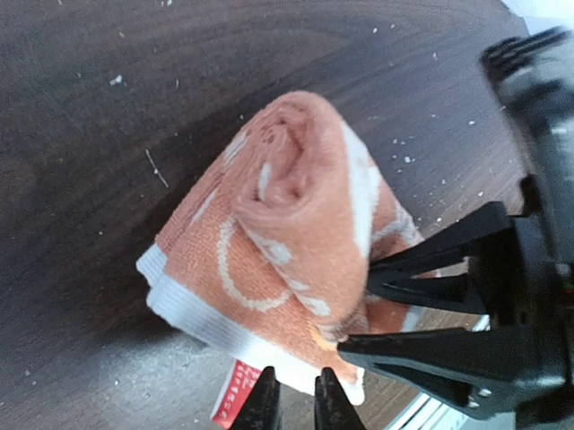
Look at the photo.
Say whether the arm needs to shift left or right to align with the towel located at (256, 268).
Left
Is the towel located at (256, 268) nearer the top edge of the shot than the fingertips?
Yes
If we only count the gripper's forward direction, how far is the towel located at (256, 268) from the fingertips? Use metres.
Roughly 0.029 metres
